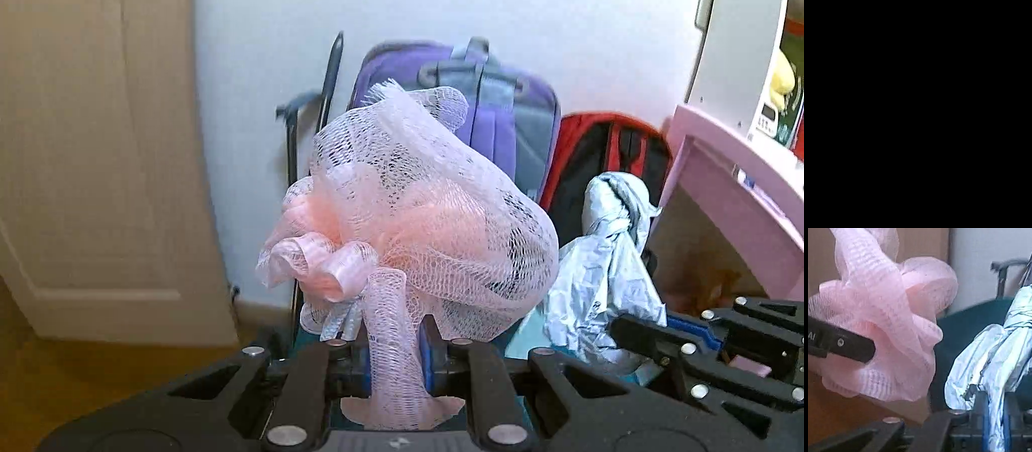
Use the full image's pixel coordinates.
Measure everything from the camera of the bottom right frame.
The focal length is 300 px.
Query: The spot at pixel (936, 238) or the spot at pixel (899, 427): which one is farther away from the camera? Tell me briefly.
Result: That's the spot at pixel (936, 238).
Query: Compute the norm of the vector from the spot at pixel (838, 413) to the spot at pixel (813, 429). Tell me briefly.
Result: Just about 5.3 inches.
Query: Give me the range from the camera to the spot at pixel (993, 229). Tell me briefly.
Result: Roughly 29.4 inches.
